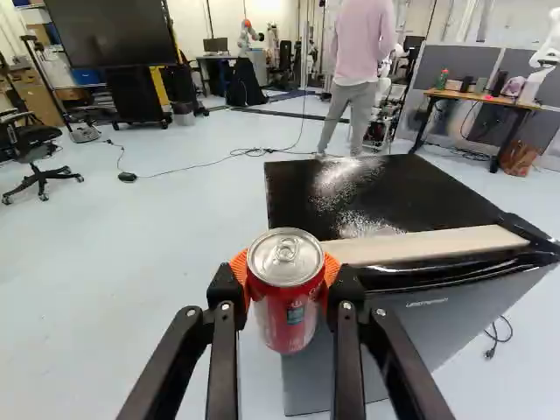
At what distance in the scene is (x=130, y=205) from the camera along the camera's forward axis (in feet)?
5.928

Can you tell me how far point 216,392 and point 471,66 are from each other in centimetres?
376.0

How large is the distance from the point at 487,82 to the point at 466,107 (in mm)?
340

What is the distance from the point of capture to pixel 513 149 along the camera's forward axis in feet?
7.628

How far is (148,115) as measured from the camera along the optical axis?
3.515 meters

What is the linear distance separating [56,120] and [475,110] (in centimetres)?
659.6

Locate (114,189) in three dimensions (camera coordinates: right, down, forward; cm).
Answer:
(-170.8, -29.5, 201.7)

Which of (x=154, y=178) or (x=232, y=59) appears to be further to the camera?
(x=232, y=59)

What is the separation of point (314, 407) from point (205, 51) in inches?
297.73

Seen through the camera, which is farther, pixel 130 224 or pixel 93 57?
pixel 93 57

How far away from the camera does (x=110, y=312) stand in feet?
3.413

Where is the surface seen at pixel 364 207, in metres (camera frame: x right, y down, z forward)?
(0.157, -0.024, 0.435)

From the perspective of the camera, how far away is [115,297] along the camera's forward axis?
1.106 metres

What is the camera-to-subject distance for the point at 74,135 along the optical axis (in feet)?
9.970

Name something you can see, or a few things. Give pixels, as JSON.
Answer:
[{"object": "can", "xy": [287, 317]}]

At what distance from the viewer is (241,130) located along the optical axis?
11.688 feet

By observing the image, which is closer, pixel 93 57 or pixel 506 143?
pixel 506 143

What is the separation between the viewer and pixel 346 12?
5.529ft
